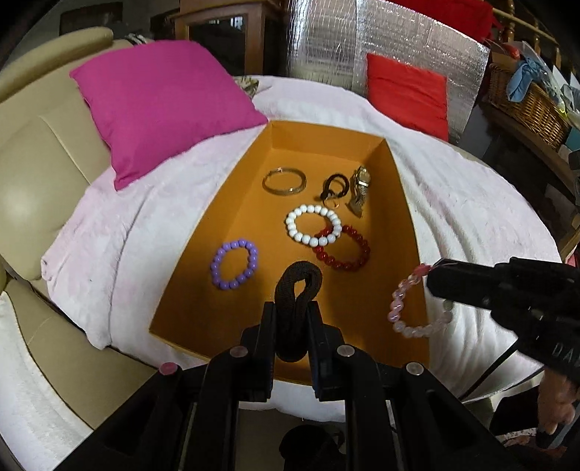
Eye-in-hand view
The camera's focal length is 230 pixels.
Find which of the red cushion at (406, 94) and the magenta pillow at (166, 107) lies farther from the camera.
the red cushion

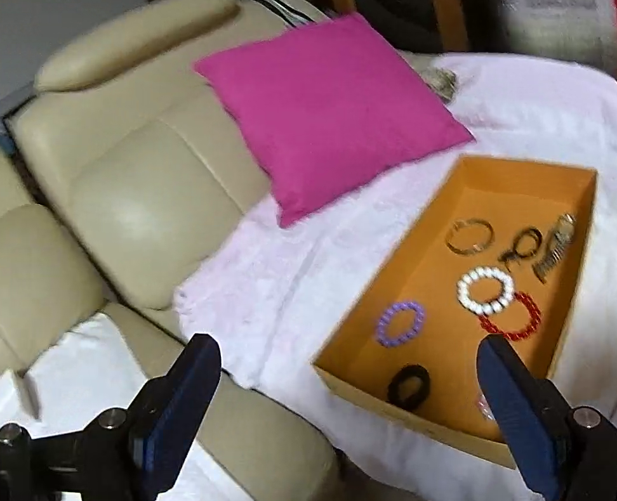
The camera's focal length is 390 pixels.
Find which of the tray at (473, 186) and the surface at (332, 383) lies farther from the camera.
the tray at (473, 186)

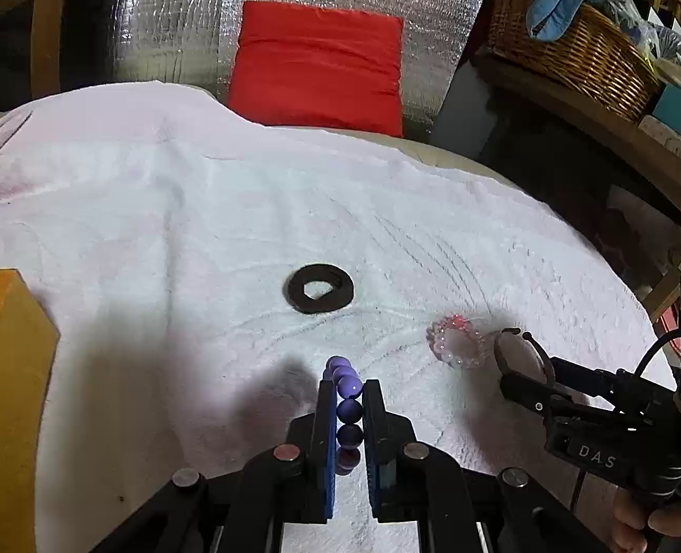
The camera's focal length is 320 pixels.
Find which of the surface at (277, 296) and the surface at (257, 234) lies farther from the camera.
the surface at (257, 234)

